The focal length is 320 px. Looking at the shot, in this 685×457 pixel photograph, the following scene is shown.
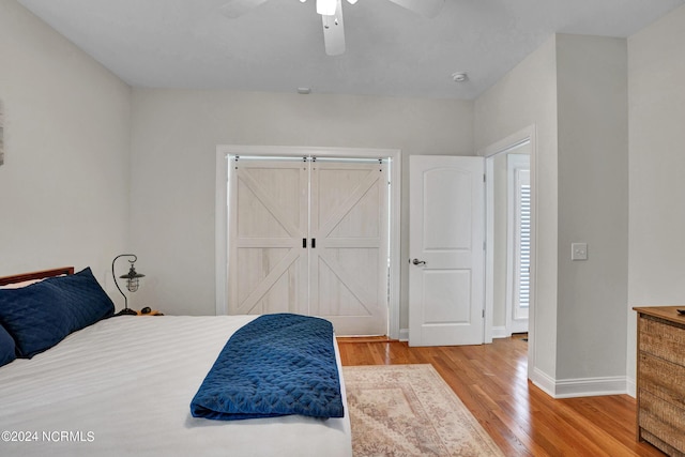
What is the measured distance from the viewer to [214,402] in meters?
1.08

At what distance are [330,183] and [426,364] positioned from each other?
6.85 feet

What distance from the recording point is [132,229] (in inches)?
133

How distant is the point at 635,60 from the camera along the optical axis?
94.9 inches

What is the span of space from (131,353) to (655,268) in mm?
3327

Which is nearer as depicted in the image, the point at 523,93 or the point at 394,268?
the point at 523,93

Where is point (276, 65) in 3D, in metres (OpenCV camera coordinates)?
(-0.59, -1.46, 2.90)

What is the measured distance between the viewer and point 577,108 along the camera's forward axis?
243 cm

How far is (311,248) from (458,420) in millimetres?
2142

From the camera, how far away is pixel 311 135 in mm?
3516

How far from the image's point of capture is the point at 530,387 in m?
2.56

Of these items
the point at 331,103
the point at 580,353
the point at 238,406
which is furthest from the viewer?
the point at 331,103

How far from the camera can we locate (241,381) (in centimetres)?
122

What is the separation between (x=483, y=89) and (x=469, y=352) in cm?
273

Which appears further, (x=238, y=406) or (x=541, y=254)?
(x=541, y=254)

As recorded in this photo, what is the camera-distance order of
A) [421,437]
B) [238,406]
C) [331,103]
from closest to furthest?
[238,406]
[421,437]
[331,103]

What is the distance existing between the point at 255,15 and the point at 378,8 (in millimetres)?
839

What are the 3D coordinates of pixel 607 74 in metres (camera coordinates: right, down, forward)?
(2.02, -1.17, 2.46)

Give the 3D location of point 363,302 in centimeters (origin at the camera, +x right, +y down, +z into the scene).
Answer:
(24, 84, 369)

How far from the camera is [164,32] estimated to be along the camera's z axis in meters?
2.41

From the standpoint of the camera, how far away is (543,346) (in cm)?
255

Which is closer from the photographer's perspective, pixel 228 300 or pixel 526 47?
pixel 526 47

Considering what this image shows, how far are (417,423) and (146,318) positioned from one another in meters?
1.97
